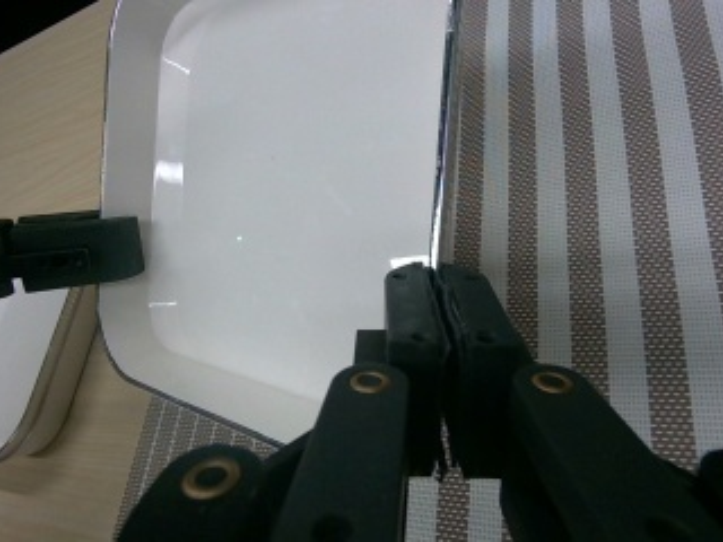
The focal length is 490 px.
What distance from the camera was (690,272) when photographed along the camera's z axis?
156 mm

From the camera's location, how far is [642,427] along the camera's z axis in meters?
0.146

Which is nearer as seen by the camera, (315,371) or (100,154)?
(315,371)

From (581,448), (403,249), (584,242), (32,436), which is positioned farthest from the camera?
(32,436)

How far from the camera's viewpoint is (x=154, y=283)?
0.668ft

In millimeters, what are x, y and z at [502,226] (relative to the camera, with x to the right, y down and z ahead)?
(58, -18, 197)

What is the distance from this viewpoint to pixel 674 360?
149 millimetres

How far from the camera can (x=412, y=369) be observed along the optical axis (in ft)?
0.243

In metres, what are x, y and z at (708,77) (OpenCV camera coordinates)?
(0.131, -0.073, 0.177)

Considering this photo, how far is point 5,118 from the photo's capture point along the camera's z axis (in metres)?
0.546

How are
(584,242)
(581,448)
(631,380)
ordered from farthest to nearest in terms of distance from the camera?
1. (584,242)
2. (631,380)
3. (581,448)

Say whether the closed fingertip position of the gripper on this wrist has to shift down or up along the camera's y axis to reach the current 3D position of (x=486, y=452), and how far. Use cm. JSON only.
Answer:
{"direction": "down", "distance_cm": 2.1}

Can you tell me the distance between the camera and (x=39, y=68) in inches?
21.87

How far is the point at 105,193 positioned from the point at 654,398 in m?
0.208

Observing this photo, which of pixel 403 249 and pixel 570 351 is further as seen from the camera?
pixel 570 351

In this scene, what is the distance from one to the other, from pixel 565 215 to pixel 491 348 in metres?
0.133

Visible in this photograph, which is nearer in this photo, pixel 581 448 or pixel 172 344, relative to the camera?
pixel 581 448

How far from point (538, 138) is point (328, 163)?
101 mm

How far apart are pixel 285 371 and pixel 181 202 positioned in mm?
82

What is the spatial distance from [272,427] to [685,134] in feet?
0.579

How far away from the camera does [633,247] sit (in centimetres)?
16.8

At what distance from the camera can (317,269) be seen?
15.5 cm

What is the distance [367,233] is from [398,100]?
38 millimetres

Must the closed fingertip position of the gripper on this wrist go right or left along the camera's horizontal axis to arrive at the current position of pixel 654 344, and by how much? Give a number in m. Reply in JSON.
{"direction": "right", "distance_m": 0.080}

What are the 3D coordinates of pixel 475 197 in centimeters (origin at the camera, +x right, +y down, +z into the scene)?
(4.9, -3.1, 20.8)

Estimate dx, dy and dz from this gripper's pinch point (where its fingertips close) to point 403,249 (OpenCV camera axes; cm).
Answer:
(-0.4, -1.2, 1.7)

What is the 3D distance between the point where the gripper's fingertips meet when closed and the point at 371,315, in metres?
0.028
